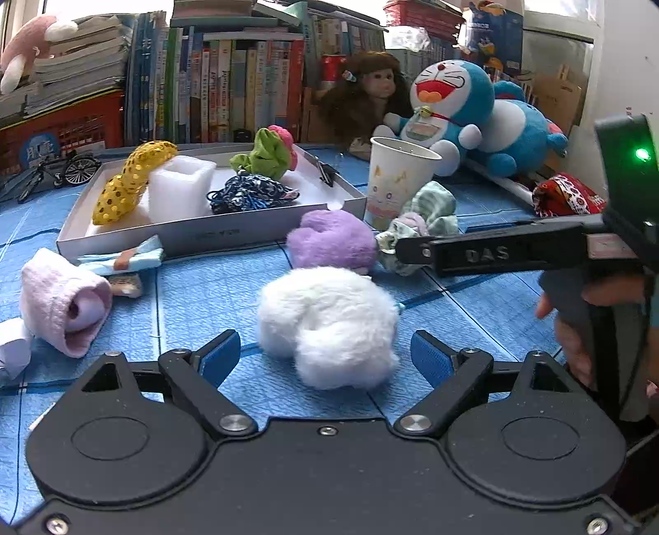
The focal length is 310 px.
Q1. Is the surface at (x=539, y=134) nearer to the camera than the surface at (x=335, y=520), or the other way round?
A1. the surface at (x=335, y=520)

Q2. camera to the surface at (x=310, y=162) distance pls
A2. 0.415 m

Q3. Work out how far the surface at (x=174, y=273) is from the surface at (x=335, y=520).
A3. 0.230 m

